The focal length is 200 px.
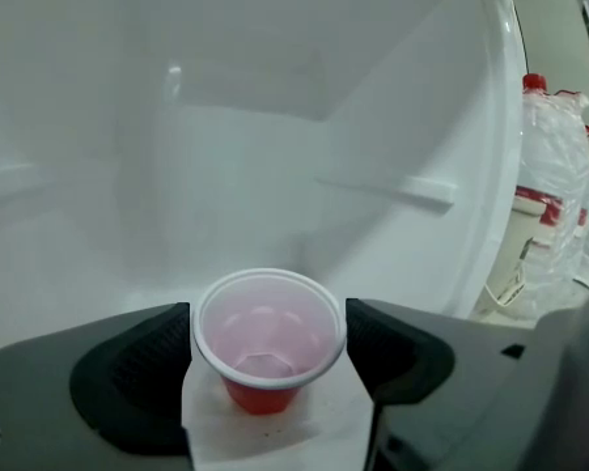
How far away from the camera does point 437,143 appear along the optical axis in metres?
0.10

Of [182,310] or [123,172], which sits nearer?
[182,310]

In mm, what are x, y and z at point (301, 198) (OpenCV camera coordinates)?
(8, -40, 208)

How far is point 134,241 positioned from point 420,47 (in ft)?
0.92

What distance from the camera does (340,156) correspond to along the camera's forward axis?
0.581 ft

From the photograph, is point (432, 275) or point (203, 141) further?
point (203, 141)

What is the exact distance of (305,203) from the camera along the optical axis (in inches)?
8.36

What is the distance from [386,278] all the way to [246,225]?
5.35 inches

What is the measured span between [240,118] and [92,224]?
0.543 ft

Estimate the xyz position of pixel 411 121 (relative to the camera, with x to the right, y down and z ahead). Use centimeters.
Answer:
(8.2, -7.4, 11.2)

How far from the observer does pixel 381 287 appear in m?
0.16

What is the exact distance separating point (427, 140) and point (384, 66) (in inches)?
2.84

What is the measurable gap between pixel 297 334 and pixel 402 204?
11.0 cm

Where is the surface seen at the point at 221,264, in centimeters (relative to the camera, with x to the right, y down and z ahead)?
(-7.6, 3.2, 19.9)

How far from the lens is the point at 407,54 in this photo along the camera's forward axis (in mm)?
97

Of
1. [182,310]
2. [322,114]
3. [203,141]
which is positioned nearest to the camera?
[182,310]

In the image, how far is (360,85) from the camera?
139 mm

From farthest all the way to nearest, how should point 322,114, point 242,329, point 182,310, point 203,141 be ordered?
point 322,114, point 203,141, point 242,329, point 182,310

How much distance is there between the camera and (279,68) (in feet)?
0.47

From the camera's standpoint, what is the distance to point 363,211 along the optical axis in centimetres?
16.5

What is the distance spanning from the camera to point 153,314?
81 mm

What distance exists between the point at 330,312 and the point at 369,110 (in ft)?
0.50

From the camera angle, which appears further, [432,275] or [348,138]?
[348,138]
